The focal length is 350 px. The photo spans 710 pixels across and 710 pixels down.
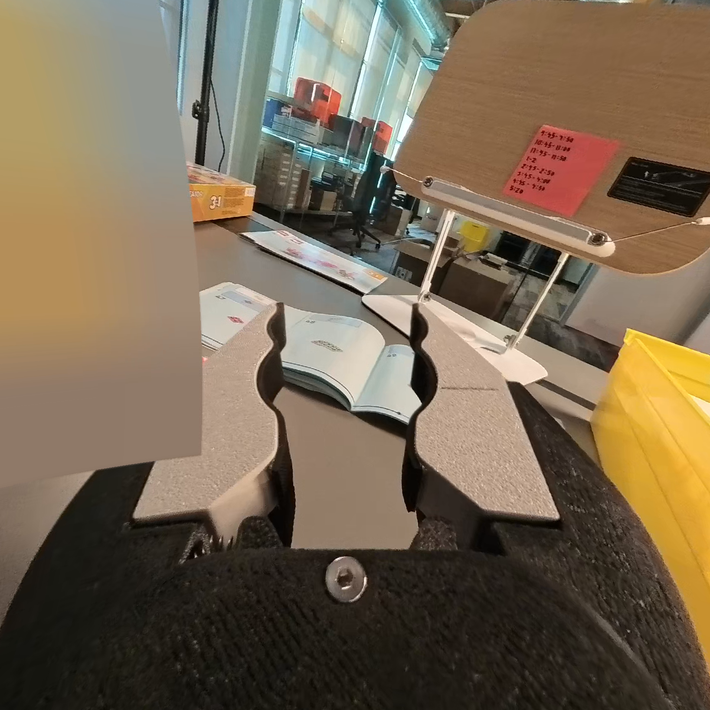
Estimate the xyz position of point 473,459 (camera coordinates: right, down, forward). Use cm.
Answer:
(2.4, 2.1, 7.4)

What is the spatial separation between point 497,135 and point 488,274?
2558 mm

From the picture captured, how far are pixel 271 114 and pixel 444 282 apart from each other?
8.160ft

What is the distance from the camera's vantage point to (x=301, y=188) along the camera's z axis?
3946mm

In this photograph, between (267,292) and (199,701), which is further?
(267,292)

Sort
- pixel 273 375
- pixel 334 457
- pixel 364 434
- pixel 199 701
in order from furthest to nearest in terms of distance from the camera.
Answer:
1. pixel 364 434
2. pixel 334 457
3. pixel 273 375
4. pixel 199 701

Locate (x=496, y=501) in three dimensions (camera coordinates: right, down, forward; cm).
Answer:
(2.6, 2.7, 6.6)

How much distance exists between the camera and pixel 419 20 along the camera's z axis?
14.625 feet

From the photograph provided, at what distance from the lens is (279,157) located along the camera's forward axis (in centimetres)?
357.3

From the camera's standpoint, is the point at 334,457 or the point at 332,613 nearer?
the point at 332,613

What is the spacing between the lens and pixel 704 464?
0.184m

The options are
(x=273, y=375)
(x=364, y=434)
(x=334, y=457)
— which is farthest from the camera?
(x=364, y=434)

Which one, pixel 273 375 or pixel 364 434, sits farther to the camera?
pixel 364 434

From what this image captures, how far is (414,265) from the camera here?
3154mm

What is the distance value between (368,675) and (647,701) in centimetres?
3.2

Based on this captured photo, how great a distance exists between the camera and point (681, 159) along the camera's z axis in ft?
1.019

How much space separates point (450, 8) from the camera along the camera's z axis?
4302 mm

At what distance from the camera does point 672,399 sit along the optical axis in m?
0.231

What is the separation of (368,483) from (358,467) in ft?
0.041

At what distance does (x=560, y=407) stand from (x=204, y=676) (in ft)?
1.372

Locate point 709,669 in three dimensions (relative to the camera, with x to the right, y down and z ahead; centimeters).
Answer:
(13.7, 12.1, 14.4)

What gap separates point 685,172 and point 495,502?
0.410 metres

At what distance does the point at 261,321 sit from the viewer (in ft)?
0.389
